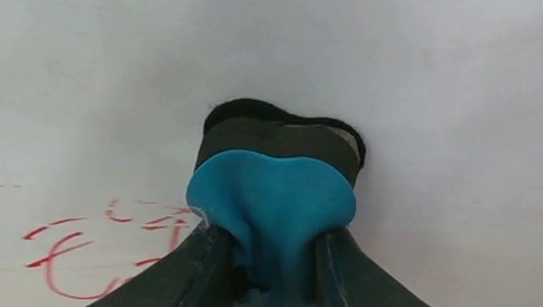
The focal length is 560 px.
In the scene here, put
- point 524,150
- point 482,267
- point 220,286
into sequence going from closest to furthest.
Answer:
1. point 220,286
2. point 524,150
3. point 482,267

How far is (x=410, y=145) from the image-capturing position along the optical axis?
0.432 feet

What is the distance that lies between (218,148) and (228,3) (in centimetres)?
3.0

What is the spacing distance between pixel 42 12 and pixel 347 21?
0.065 m

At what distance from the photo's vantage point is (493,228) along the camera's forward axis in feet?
0.483

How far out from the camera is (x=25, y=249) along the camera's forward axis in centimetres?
17.4

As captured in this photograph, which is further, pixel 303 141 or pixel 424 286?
pixel 424 286

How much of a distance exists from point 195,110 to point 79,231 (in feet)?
0.197

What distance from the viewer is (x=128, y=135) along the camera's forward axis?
0.139 m

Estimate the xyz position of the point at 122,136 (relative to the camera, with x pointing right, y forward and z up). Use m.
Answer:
(-0.037, 0.140, 0.004)

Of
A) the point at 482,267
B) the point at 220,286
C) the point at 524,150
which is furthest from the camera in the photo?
the point at 482,267

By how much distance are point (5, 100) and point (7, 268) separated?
0.070 m

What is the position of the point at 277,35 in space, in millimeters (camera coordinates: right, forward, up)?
(2, 117, 25)

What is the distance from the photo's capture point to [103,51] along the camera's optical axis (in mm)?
124

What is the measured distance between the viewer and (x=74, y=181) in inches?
5.99

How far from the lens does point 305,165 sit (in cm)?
11.3

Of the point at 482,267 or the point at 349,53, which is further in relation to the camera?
the point at 482,267

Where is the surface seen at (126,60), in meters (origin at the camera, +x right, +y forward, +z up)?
(-0.032, 0.125, 0.021)

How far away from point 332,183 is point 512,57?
0.046m

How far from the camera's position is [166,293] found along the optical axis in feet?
0.290

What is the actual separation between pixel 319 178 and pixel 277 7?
0.036 metres

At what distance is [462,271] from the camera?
0.161 metres

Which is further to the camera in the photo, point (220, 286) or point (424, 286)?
point (424, 286)
